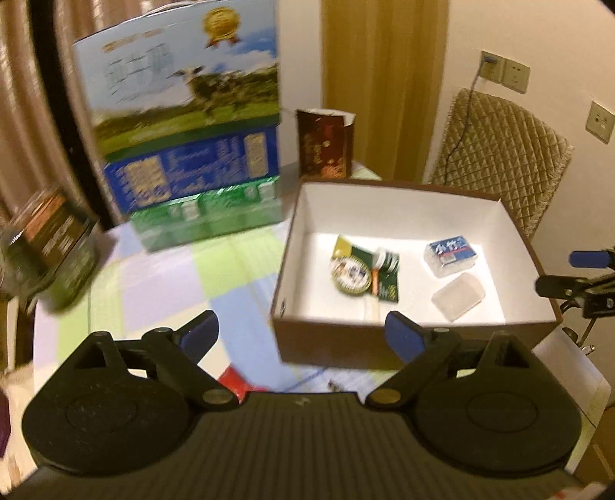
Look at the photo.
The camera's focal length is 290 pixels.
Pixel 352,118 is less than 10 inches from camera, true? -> No.
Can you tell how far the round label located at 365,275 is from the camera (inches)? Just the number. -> 16.2
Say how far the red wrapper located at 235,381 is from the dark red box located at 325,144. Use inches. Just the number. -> 17.3
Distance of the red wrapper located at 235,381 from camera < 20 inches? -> Yes.
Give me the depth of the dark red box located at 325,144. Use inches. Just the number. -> 21.0
